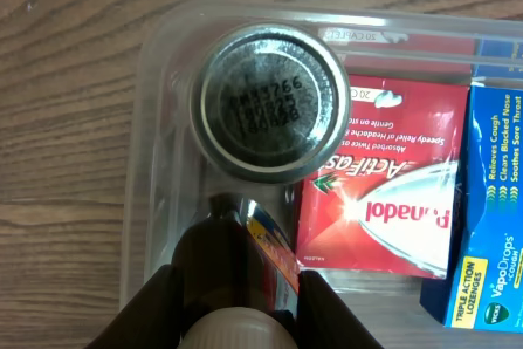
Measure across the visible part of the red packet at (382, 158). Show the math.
True span ≈ 8.5 cm
Endpoints: (370, 269), (392, 78)
Span in pixels = √((392 − 370)² + (269 − 78)²) = 192 px
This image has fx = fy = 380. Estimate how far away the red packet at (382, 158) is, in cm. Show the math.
Distance = focal length × true span / span in pixels = 380 × 8.5 / 192 = 16.8 cm
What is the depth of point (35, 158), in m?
0.204
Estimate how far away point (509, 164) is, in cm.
16.4
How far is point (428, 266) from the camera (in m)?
0.168
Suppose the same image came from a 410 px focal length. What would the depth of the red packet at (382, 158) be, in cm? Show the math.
Distance = focal length × true span / span in pixels = 410 × 8.5 / 192 = 18.2 cm
